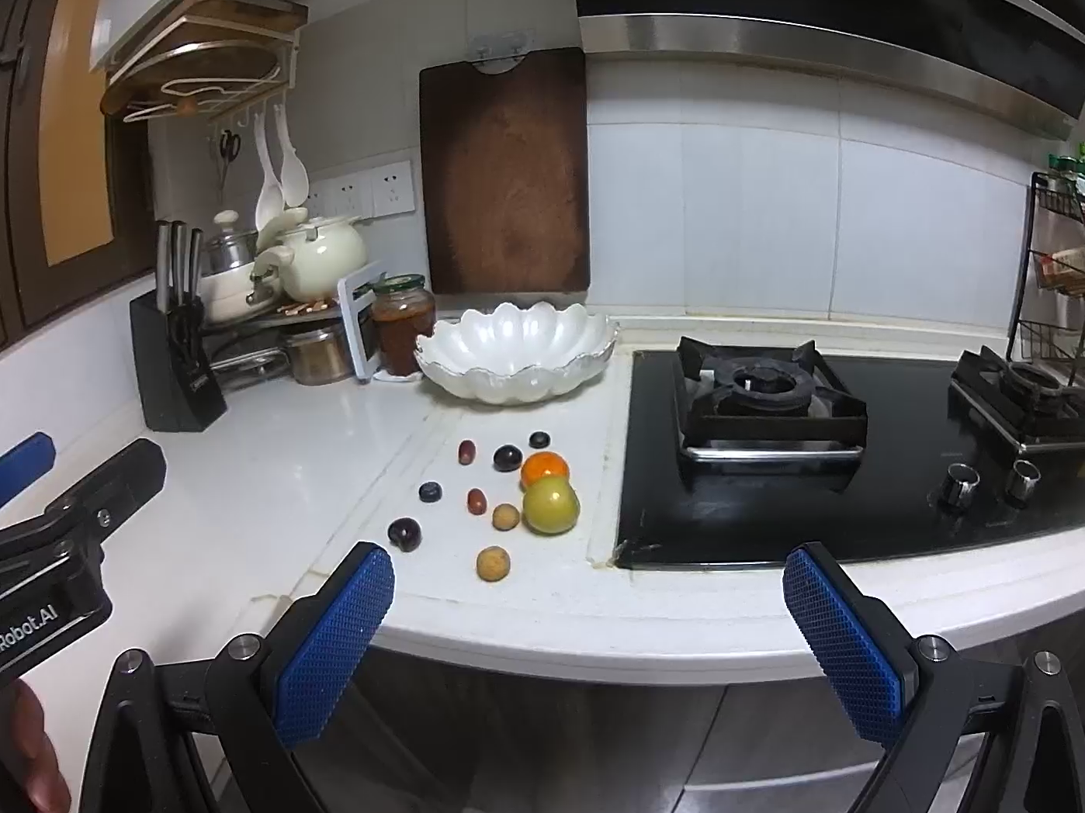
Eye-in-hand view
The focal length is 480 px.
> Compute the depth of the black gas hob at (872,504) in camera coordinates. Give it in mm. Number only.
384
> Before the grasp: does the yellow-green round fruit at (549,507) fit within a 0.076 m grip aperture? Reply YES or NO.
YES.
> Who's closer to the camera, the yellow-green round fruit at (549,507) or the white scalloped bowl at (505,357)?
yellow-green round fruit
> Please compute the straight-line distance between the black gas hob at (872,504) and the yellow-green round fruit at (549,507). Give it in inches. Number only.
11.7
